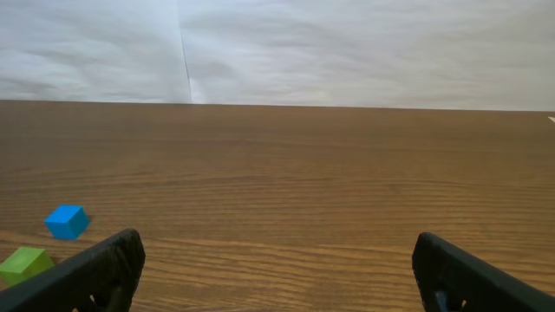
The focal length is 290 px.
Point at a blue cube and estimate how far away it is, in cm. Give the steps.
Location: (66, 221)
Edges: (56, 209), (79, 235)
Size in pixels = sqrt((79 - 56)^2 + (235 - 209)^2) = 35 px
Physical size: about 3.9 cm
Depth = focal length * physical size / size in pixels = 290 * 3.9 / 35 = 32.3 cm
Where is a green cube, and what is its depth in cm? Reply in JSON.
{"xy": [28, 263], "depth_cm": 25.9}
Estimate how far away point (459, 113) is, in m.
0.602
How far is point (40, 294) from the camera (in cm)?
6.2
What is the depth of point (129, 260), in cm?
9.1
